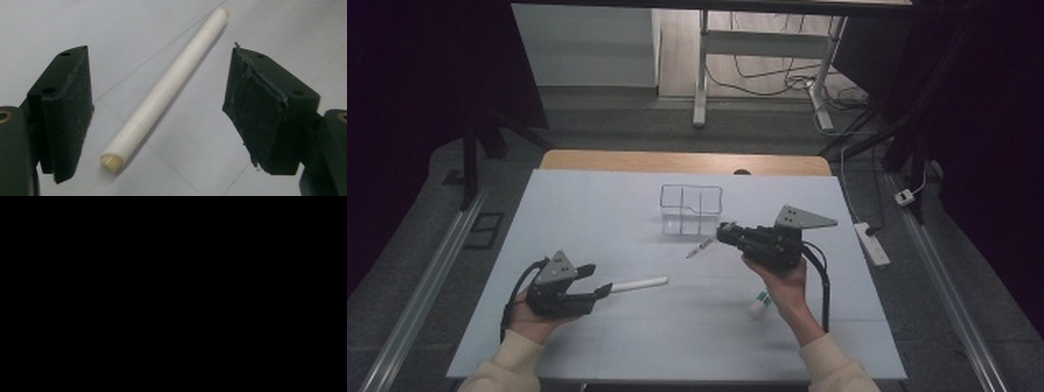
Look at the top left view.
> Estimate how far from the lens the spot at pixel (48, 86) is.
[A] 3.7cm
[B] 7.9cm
B
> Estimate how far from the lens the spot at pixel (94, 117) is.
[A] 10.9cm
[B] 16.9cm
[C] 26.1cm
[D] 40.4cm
B
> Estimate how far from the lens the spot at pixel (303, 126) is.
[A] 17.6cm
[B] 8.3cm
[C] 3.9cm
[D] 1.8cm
B
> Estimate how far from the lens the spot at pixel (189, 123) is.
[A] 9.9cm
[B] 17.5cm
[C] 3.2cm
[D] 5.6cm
B
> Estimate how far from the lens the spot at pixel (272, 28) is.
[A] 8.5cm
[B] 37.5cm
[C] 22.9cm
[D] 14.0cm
C
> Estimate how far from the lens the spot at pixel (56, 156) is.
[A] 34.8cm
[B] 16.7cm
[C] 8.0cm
C
